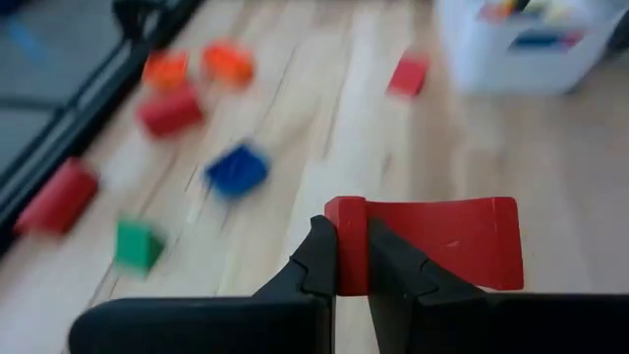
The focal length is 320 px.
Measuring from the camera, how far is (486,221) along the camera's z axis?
0.370ft

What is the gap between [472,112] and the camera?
0.311 metres

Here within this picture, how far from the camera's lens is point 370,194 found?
0.871ft

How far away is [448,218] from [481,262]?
0.058 feet

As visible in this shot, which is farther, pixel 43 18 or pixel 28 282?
pixel 43 18

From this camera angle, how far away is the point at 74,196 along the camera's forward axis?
0.267 m

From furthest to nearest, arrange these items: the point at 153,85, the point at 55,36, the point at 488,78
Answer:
the point at 55,36, the point at 153,85, the point at 488,78

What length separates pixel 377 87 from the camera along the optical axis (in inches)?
13.55

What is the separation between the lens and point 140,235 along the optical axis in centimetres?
23.2

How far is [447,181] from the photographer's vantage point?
10.50 inches

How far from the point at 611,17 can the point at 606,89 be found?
0.285ft

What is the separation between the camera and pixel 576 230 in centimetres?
23.3

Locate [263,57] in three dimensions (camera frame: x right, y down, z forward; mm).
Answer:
(-66, -152, 393)

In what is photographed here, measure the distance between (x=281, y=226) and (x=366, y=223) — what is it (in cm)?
16.3

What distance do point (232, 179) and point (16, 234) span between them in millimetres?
189

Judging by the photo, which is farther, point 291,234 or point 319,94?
point 319,94

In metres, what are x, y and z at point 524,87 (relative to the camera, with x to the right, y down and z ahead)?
(0.207, -0.093, 0.315)
